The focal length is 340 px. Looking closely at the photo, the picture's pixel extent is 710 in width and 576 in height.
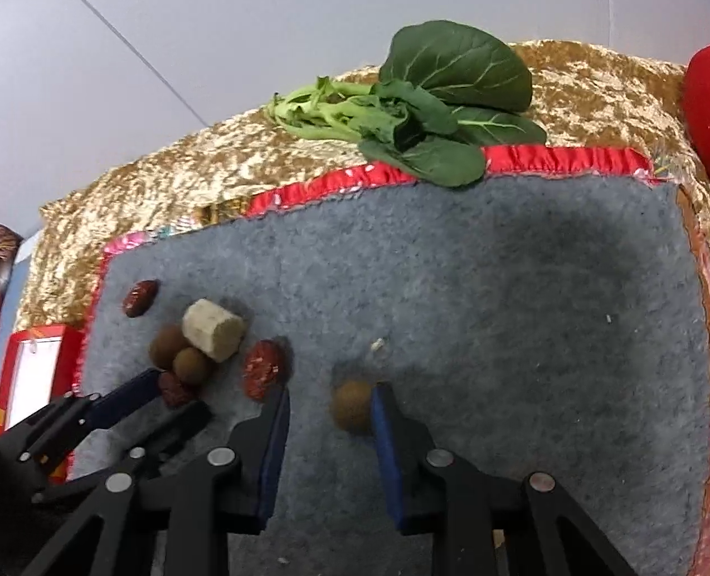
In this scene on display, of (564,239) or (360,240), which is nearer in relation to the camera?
(564,239)

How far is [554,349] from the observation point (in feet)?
0.348

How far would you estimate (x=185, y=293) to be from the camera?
182mm

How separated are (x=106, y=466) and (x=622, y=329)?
0.282m

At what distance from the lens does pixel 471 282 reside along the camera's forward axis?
124 millimetres

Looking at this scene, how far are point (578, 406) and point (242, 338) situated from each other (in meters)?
0.147

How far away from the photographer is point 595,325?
102 millimetres

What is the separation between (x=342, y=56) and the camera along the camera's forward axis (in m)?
0.208

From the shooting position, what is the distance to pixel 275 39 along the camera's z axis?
196mm

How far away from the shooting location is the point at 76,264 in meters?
0.270

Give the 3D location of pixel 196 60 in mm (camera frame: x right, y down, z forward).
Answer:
(-120, -183, 207)

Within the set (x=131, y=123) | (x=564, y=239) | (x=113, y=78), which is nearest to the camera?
(x=564, y=239)

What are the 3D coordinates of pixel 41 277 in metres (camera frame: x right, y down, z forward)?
(-0.418, -0.022, 0.319)

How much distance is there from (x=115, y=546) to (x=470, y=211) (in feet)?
0.498

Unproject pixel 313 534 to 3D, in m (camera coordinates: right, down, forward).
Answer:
(-0.015, 0.098, 0.111)

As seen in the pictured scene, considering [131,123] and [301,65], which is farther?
[131,123]

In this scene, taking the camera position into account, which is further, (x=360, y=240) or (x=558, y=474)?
(x=360, y=240)

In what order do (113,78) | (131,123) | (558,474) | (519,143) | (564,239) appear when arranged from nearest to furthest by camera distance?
(558,474) → (564,239) → (519,143) → (113,78) → (131,123)

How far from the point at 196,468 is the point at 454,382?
3.50 inches

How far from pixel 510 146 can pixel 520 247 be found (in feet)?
0.154

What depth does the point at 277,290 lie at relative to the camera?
0.519ft

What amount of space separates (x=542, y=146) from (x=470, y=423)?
4.60 inches

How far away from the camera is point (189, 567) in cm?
4.0
